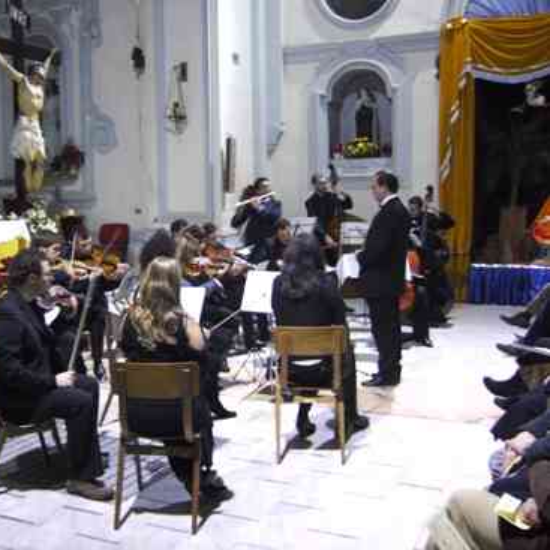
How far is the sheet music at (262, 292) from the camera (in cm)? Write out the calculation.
Endpoints: (263, 270), (255, 313)
Actual size ≈ 33.7 cm
Size in the image = √((263 − 255)² + (313 − 270)²) = 44 px
Focal length ≈ 820 px
Distance = focal length × actual size / size in the image = 820 × 33.7 / 44 = 628.0 cm
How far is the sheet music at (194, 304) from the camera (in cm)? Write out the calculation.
Endpoints: (198, 286), (198, 322)
Actual size ≈ 23.7 cm
Size in the image = 322 − 286 = 36 px
Distance = focal length × actual size / size in the image = 820 × 23.7 / 36 = 539.8 cm
